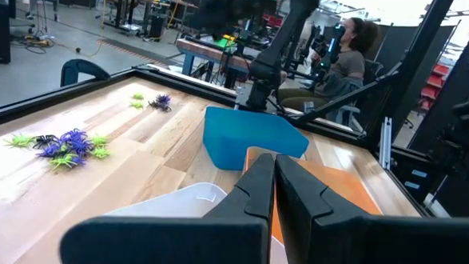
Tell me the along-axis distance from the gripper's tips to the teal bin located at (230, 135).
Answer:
29.4 cm
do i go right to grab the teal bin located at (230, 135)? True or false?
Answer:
False
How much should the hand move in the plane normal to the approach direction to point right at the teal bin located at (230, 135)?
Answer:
4.7 cm left / 11.0 cm down
